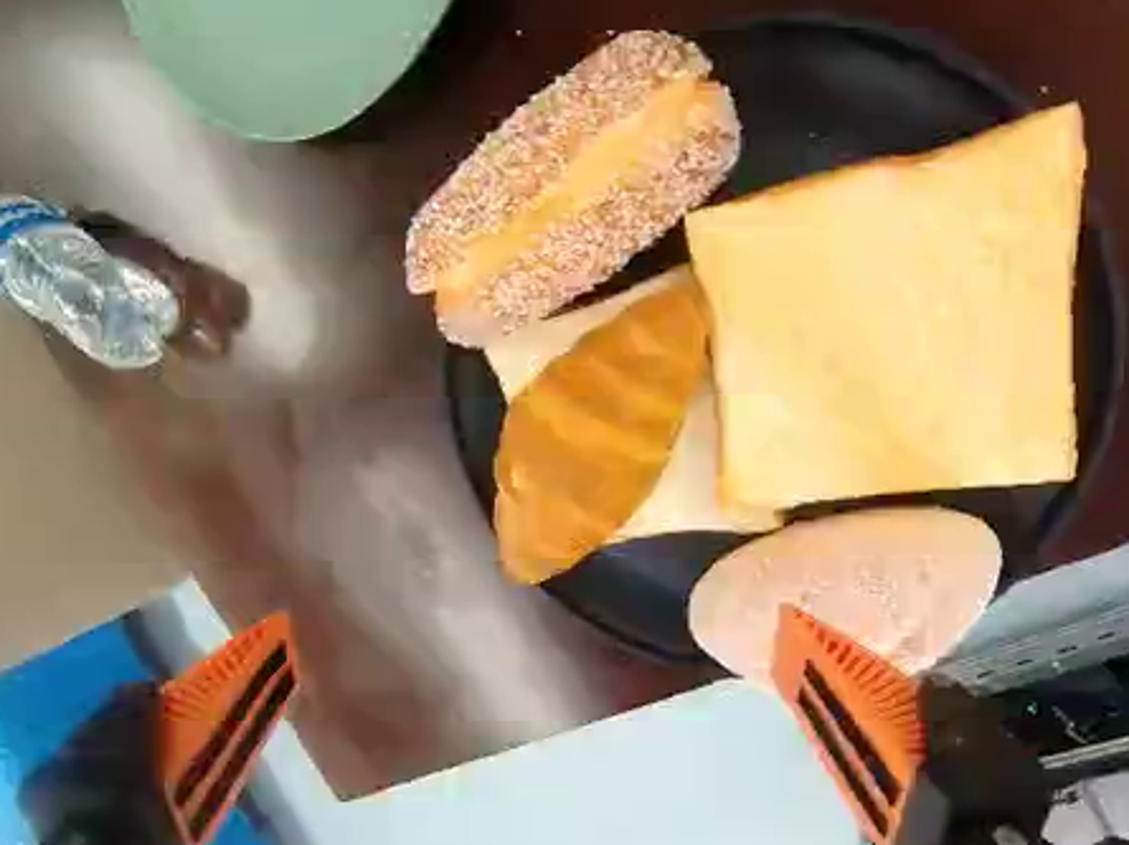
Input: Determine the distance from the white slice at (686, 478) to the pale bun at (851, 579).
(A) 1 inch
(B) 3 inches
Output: (B)
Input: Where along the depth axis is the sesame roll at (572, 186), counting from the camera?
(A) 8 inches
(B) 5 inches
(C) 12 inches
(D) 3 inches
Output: (A)
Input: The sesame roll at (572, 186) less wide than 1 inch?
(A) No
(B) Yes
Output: (A)
